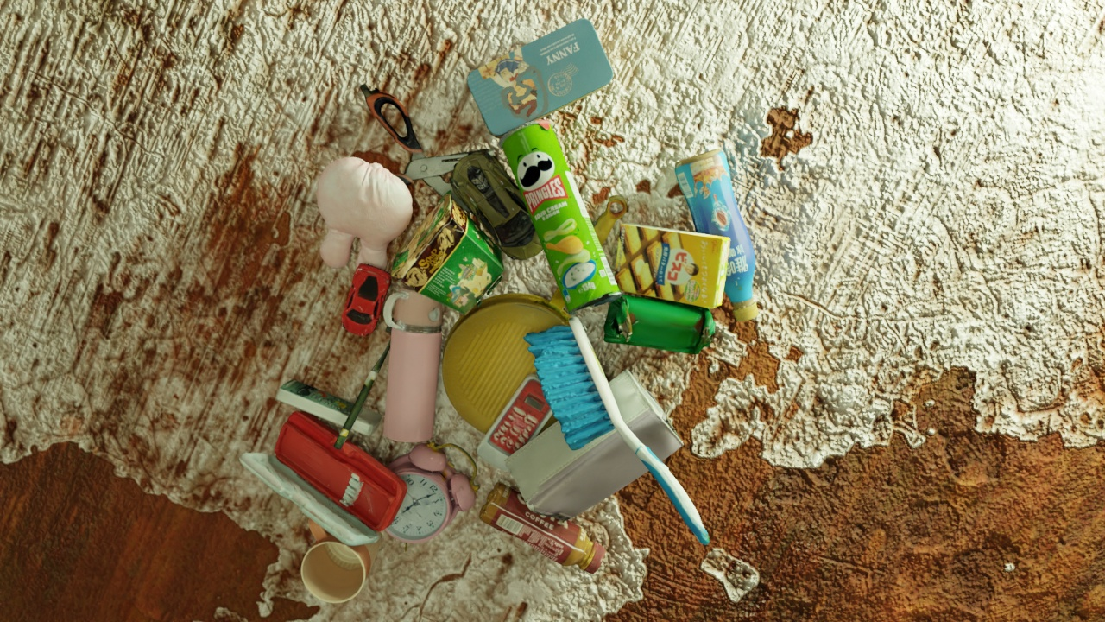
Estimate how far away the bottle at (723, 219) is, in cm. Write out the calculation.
Opposite edges: (697, 155), (748, 320)
True size across the line of sight ≈ 21.9 cm
Size in pixels = √((748 − 697)² + (320 − 155)²) = 173 px
Focal length ≈ 790 px
Depth = focal length × true size ÷ size in pixels = 790 × 21.9 ÷ 173 = 100.0 cm
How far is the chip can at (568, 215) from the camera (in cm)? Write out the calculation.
Opposite edges: (522, 126), (596, 305)
True size across the line of sight ≈ 23.8 cm
Size in pixels = √((596 − 522)² + (305 − 126)²) = 194 px
Depth = focal length × true size ÷ size in pixels = 790 × 23.8 ÷ 194 = 96.9 cm
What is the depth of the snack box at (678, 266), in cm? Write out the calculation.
Opposite edges: (615, 258), (726, 274)
True size across the line of sight ≈ 14.1 cm
Size in pixels = √((726 − 615)² + (274 − 258)²) = 112 px
Depth = focal length × true size ÷ size in pixels = 790 × 14.1 ÷ 112 = 99.5 cm
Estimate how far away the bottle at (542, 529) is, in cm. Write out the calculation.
Opposite edges: (486, 498), (601, 561)
True size across the line of sight ≈ 17.8 cm
Size in pixels = √((601 − 486)² + (561 − 498)²) = 131 px
Depth = focal length × true size ÷ size in pixels = 790 × 17.8 ÷ 131 = 107.3 cm
